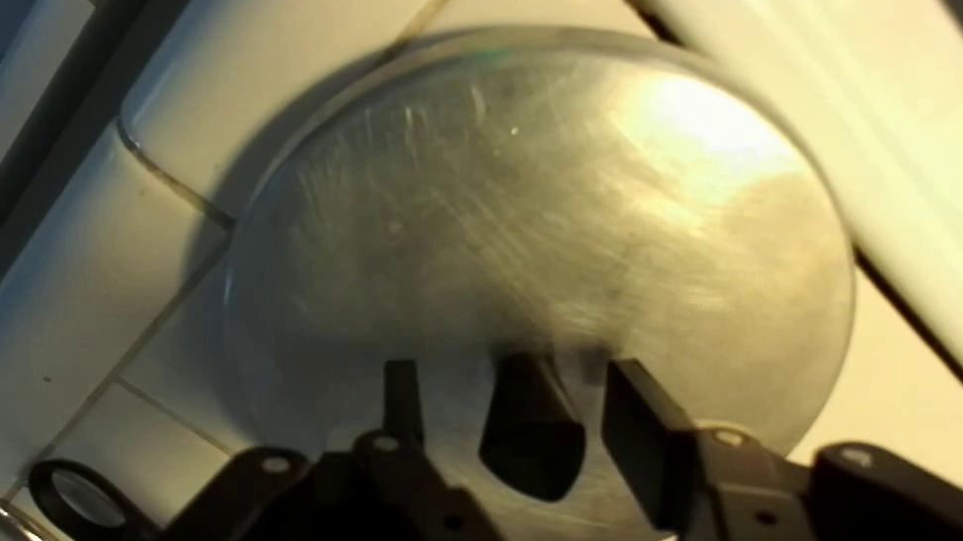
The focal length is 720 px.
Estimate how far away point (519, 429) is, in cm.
14.9
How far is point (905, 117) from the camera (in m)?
0.167
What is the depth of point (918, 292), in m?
0.189
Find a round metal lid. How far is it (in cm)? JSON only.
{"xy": [544, 192], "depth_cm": 15.0}
